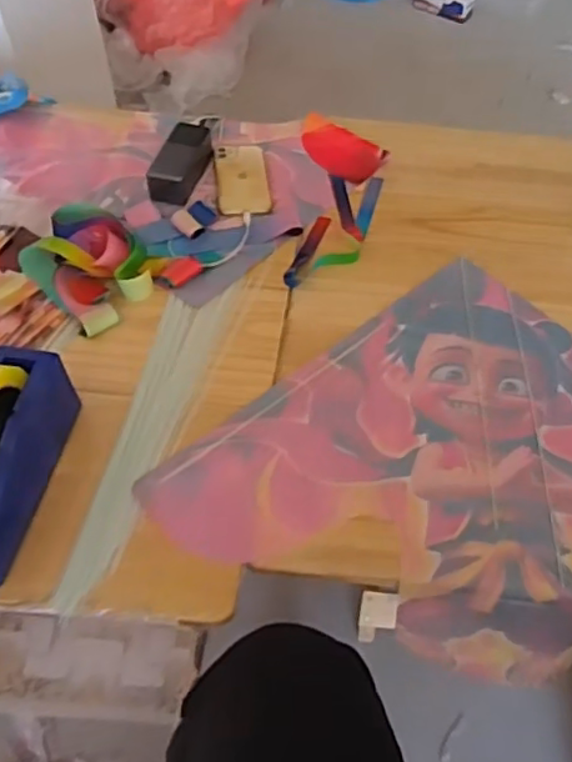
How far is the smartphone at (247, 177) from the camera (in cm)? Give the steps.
Edges: (243, 145), (243, 217)
Actual size across the view ≈ 10.8 cm
Size in the image = 217 - 145 = 72 px
Focal length ≈ 700 px
Depth = focal length * actual size / size in the image = 700 * 10.8 / 72 = 105.0 cm
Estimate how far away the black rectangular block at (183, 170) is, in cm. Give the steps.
Edges: (204, 123), (156, 204)
Actual size across the view ≈ 13.9 cm
Size in the image = sqrt((204 - 156)^2 + (204 - 123)^2) = 94 px
Depth = focal length * actual size / size in the image = 700 * 13.9 / 94 = 103.5 cm
